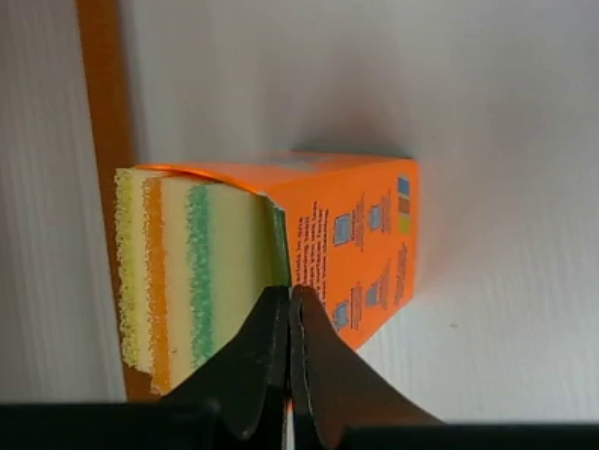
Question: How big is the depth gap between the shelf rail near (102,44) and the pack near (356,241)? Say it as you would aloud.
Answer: One hundred twelve millimetres.

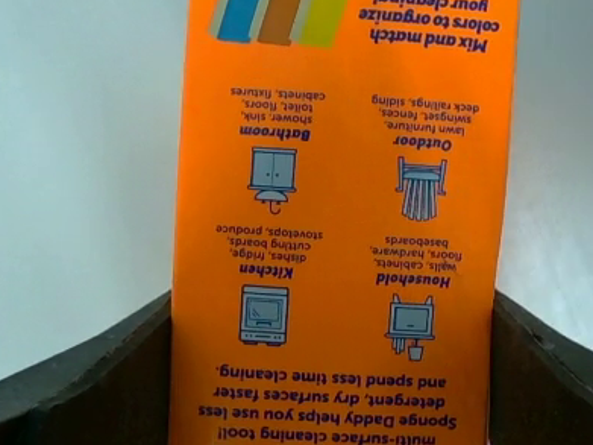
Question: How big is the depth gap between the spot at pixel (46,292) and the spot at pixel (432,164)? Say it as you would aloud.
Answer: One hundred eleven millimetres.

